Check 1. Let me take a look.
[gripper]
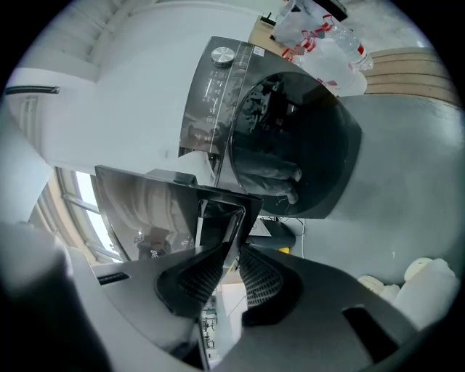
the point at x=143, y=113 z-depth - 29.5 inches
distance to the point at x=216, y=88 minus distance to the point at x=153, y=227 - 4.8 inches
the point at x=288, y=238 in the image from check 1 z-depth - 29.8 inches
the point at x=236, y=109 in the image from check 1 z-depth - 9.9 inches
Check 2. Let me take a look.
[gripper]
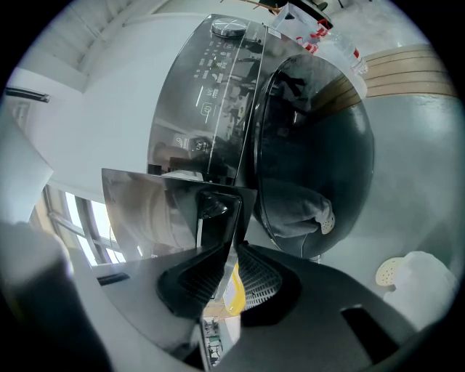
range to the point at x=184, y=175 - 5.9 inches
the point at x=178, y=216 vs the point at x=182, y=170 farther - The point at x=182, y=170
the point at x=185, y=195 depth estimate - 4.0 inches
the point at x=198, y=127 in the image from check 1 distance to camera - 10.6 inches
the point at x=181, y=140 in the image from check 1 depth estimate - 11.1 inches
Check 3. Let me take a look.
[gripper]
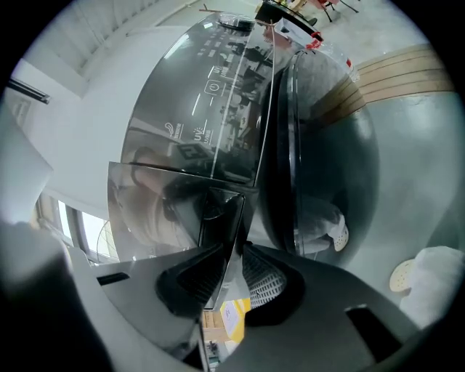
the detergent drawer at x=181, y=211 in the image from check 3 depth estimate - 4.1 inches
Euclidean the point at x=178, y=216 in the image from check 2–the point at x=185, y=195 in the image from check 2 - 1.0 inches
